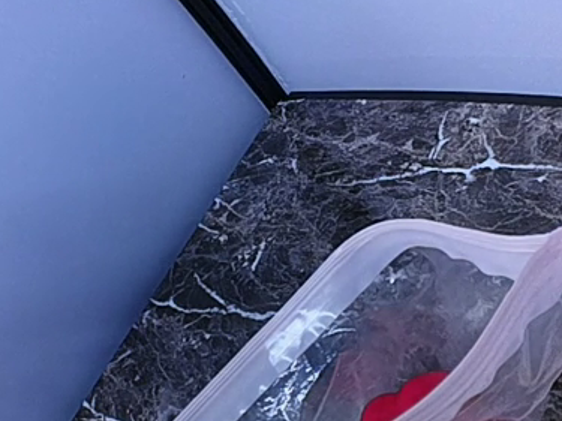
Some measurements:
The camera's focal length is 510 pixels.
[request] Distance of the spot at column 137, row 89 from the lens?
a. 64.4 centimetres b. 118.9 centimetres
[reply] a. 64.4 centimetres
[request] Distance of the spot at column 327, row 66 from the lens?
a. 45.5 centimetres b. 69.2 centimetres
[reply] b. 69.2 centimetres
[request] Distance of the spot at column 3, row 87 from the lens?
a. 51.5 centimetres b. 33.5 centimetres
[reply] a. 51.5 centimetres
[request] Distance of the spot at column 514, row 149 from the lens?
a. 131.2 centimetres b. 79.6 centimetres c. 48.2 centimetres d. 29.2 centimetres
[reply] c. 48.2 centimetres
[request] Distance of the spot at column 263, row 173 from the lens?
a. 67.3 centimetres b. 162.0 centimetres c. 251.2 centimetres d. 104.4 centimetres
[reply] a. 67.3 centimetres
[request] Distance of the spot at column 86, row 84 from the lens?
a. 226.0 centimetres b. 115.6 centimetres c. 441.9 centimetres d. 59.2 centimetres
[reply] d. 59.2 centimetres
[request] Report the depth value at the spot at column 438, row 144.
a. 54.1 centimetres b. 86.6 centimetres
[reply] a. 54.1 centimetres
